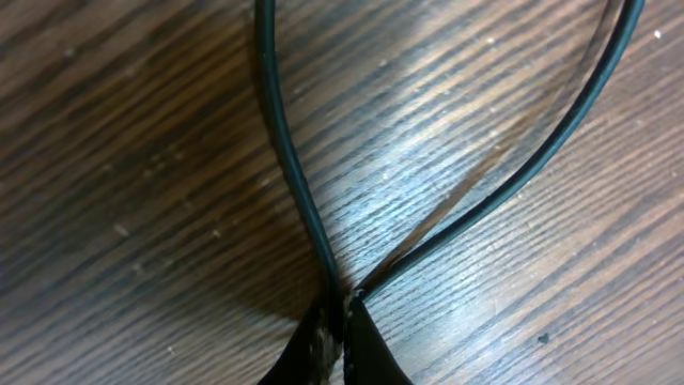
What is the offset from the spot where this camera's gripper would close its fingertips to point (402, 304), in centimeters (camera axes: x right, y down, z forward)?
(1.8, -0.1, 0.7)

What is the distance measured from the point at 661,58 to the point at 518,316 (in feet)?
0.27

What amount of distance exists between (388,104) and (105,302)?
8.1cm

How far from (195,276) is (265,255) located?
18mm

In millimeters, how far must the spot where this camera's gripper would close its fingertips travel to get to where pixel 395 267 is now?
20

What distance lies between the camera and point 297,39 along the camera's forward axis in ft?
0.22

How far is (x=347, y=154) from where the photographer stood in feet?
0.26

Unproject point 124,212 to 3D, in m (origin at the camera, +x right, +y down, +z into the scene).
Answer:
(-0.047, 0.004, 0.074)

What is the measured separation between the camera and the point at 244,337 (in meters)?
0.10

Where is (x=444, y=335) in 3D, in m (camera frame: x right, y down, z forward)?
(0.033, 0.046, 0.112)

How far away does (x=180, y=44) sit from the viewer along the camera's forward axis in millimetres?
62

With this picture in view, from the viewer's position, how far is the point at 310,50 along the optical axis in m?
0.07

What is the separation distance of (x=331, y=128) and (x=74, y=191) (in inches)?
2.14

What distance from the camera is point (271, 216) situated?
8.1cm

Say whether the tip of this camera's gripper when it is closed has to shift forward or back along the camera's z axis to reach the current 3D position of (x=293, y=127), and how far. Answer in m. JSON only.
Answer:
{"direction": "back", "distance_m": 0.022}

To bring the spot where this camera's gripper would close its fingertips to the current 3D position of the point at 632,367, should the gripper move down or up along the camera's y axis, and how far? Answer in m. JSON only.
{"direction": "down", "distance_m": 0.040}

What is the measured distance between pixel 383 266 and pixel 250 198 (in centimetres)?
4.0

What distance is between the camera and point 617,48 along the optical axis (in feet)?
0.26

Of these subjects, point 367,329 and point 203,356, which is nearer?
point 367,329

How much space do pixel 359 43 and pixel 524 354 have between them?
0.406 ft

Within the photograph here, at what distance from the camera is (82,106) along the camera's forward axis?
0.06m

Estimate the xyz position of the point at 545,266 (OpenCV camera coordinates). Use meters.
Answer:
(0.063, 0.023, 0.108)

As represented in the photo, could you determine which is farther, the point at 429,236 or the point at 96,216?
the point at 429,236

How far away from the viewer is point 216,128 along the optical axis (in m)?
0.07
